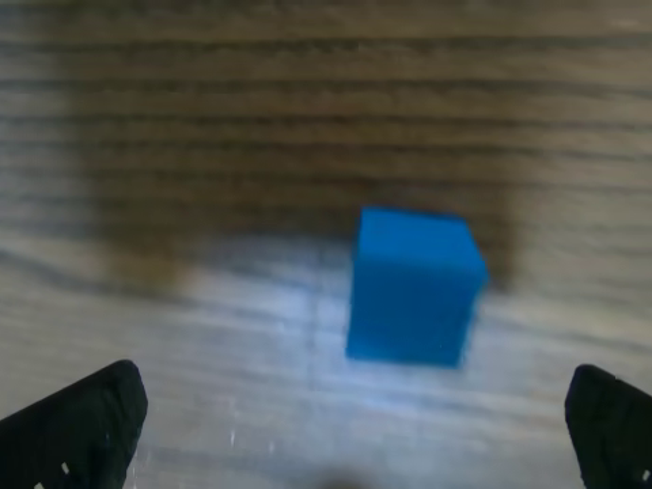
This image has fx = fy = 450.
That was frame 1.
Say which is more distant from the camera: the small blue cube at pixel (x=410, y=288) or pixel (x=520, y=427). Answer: pixel (x=520, y=427)
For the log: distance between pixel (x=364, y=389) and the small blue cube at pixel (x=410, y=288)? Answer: 5.6 centimeters
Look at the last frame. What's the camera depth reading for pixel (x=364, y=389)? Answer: 13.3 centimeters
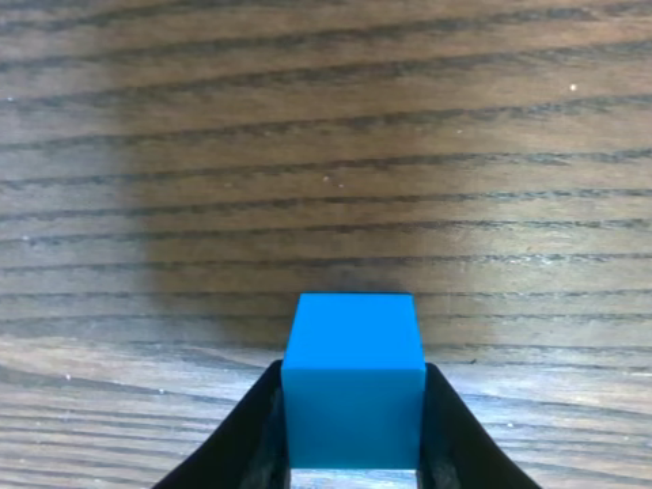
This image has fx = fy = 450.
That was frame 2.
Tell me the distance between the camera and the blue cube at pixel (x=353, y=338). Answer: 8.6 centimeters
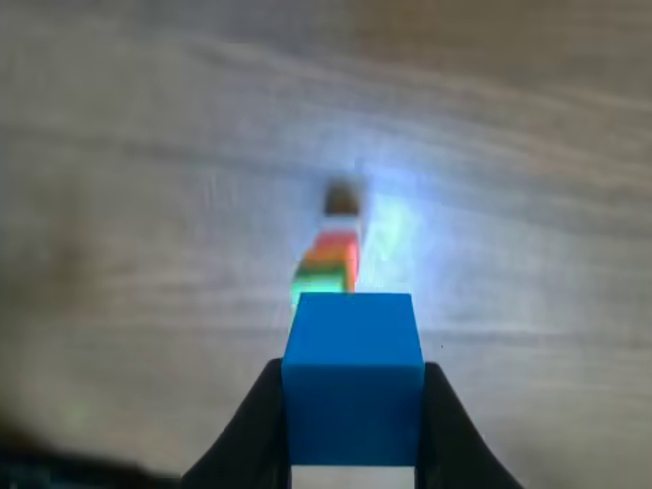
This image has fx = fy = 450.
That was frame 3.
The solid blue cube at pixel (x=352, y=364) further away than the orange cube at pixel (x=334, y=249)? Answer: no
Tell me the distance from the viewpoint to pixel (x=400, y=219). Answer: 29.7 centimeters
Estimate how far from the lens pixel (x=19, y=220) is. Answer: 33.7 centimeters
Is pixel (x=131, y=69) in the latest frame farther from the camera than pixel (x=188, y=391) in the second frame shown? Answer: yes
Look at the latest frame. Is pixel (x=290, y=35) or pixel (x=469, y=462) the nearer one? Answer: pixel (x=469, y=462)
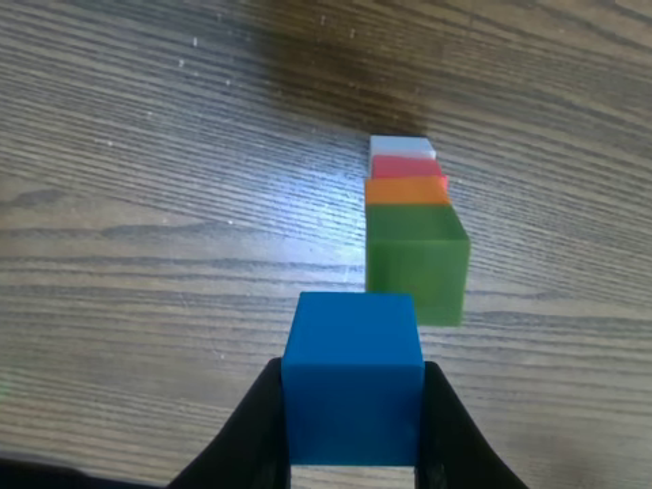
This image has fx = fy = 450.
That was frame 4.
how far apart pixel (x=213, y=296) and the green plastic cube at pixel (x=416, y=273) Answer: 15.3 centimeters
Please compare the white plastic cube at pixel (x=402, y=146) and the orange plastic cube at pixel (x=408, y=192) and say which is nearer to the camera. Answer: the orange plastic cube
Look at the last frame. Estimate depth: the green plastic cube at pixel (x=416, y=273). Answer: 11.2 centimeters
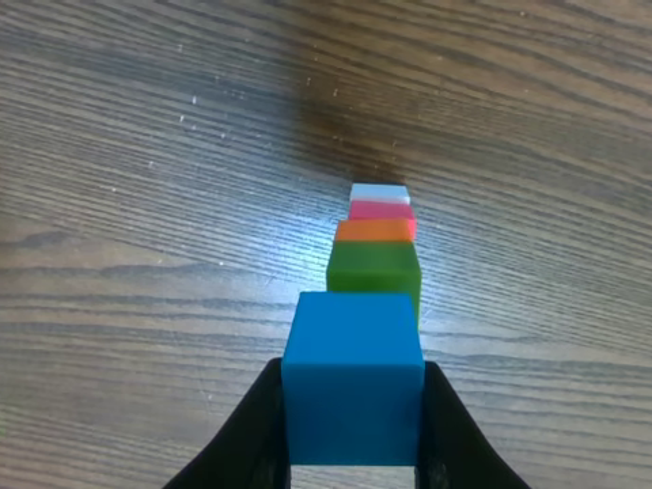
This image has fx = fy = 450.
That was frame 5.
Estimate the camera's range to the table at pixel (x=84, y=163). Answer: 22.4 centimeters
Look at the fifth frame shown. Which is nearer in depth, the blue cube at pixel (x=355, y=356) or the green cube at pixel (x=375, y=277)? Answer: the blue cube
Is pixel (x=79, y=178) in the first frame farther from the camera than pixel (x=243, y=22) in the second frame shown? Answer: yes
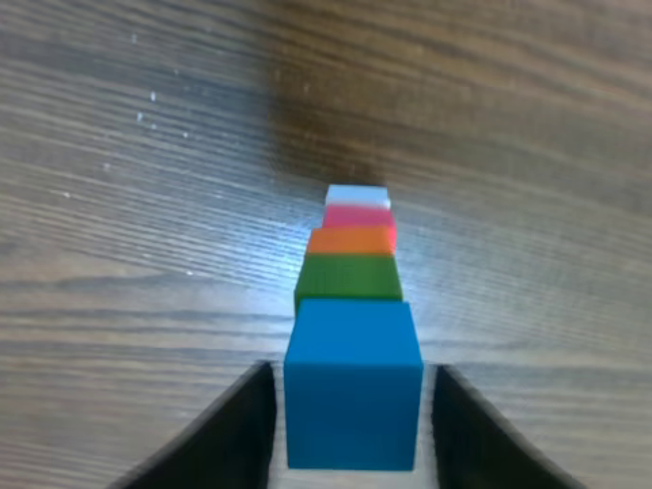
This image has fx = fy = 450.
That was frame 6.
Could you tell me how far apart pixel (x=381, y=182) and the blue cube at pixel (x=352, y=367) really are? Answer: 12.8 centimeters
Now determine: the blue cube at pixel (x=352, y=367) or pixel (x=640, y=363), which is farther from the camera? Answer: pixel (x=640, y=363)
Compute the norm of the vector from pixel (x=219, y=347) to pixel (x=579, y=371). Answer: 18.6 centimeters
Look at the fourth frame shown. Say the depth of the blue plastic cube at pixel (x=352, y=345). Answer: 8.5 centimeters
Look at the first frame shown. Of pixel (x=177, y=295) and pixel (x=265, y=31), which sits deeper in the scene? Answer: pixel (x=177, y=295)
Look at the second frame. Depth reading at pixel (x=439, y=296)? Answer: 10.2 centimeters
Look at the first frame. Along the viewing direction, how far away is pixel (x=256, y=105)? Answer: 10.3 centimeters
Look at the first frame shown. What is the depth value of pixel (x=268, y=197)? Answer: 11.2 centimeters
